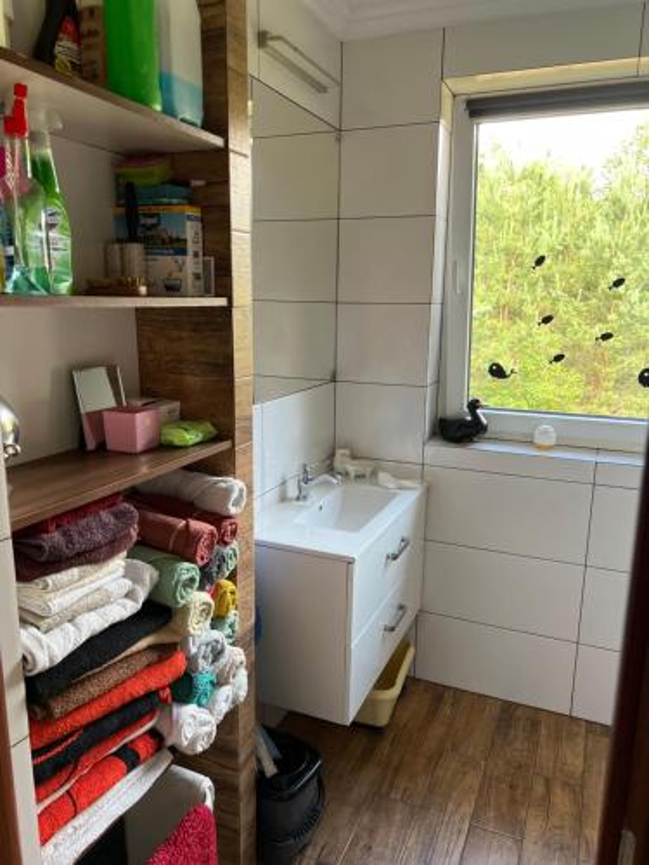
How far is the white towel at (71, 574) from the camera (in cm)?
96.9
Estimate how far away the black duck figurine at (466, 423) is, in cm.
233.4
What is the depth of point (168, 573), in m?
1.164
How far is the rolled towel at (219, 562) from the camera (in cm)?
131.2
